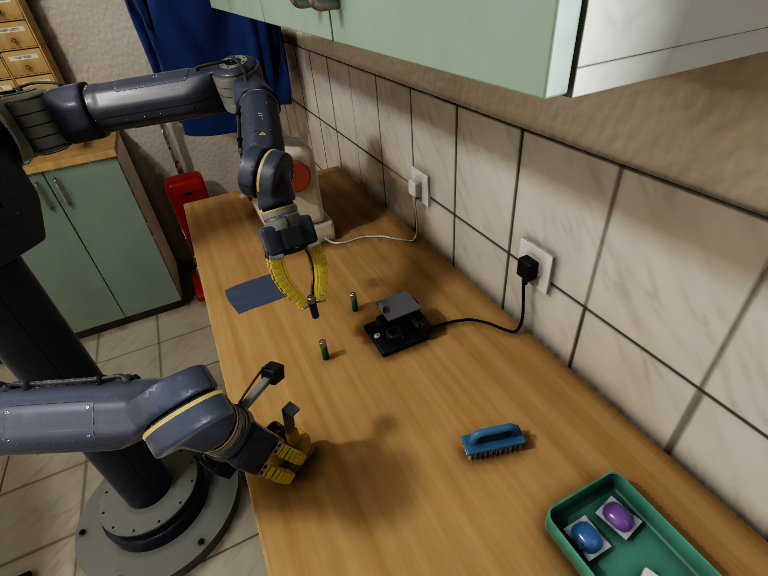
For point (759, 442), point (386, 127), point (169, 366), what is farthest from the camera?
point (169, 366)

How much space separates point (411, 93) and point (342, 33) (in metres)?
0.595

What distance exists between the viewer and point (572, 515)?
0.596 meters

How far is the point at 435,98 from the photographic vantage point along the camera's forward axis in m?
0.938

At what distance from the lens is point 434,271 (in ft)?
3.571

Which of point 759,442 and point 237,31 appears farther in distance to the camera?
point 237,31

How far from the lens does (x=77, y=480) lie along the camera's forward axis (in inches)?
65.24

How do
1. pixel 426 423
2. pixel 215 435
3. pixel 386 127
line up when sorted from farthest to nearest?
pixel 386 127 → pixel 426 423 → pixel 215 435

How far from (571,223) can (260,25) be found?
1440mm

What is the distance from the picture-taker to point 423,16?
32.4 centimetres

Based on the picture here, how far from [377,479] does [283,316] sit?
1.504 ft

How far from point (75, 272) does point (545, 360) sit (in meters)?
2.210

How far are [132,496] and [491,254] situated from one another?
4.339ft

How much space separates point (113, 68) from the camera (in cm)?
210.7

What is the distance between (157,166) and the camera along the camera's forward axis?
7.916 ft

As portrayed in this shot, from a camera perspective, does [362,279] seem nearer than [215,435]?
No

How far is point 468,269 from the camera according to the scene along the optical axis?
1046 mm

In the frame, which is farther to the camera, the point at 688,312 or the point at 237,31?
the point at 237,31

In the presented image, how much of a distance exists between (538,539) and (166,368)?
1.979 m

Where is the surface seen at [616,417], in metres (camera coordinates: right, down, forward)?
(0.385, 0.215, 0.716)

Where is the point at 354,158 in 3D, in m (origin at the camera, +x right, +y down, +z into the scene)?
(-0.105, -0.460, 1.535)

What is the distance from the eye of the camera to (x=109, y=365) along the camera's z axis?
84.57 inches

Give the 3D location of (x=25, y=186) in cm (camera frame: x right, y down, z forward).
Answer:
(-74.5, -21.1, 89.8)
